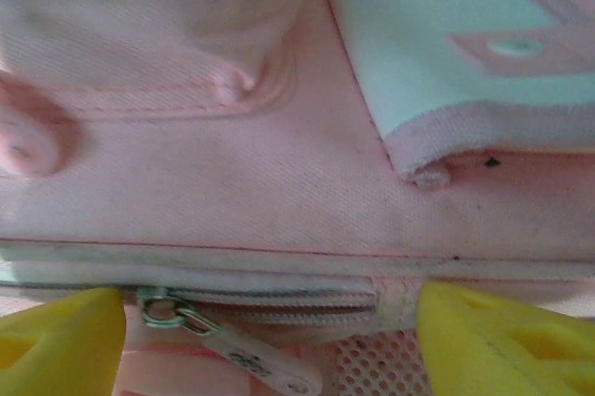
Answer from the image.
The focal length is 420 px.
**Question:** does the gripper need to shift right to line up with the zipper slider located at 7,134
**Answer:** No

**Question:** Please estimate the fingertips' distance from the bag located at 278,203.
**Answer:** 2.4 cm

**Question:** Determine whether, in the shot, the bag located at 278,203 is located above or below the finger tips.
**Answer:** Above

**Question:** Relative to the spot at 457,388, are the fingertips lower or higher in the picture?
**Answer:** Higher

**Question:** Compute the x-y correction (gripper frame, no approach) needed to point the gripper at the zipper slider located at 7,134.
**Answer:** 5.5 cm left; 3.7 cm up

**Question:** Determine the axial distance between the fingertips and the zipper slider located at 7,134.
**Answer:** 1.1 cm

